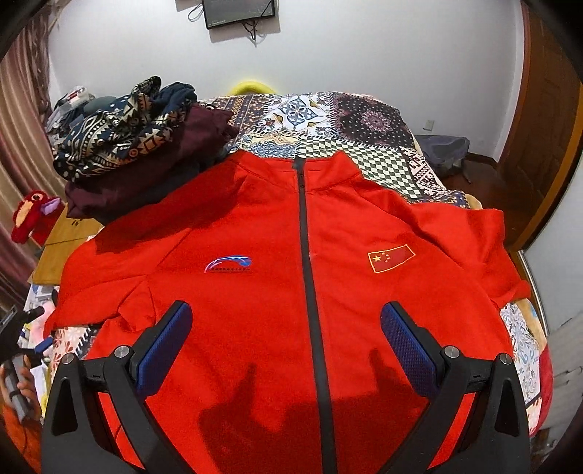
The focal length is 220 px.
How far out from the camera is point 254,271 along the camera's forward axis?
0.262m

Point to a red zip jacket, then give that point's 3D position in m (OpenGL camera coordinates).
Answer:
(254,291), at (-0.033, -0.055, -0.242)

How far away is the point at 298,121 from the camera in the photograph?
53.4cm

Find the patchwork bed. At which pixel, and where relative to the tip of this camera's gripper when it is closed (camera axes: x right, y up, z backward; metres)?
(364, 120), offset (0.227, 0.382, -0.422)

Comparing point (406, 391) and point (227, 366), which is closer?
point (406, 391)

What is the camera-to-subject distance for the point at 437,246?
0.232m

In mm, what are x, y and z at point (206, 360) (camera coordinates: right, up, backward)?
(-73, -112, -181)

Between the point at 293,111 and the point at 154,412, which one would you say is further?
the point at 293,111

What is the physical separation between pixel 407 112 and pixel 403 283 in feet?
4.907

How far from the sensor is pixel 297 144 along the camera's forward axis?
0.467m

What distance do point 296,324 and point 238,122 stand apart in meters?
0.537

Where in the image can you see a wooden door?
[539,127]

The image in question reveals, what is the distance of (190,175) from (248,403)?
27.5cm

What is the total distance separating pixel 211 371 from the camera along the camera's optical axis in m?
0.172

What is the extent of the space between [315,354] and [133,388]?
16.0 cm

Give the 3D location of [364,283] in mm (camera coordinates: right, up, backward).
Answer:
(89, -47, -236)

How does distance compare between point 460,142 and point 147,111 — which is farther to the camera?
point 460,142

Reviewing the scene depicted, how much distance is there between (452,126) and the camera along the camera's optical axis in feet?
3.824

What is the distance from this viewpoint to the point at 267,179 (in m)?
0.339

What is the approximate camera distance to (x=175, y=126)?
21.9cm
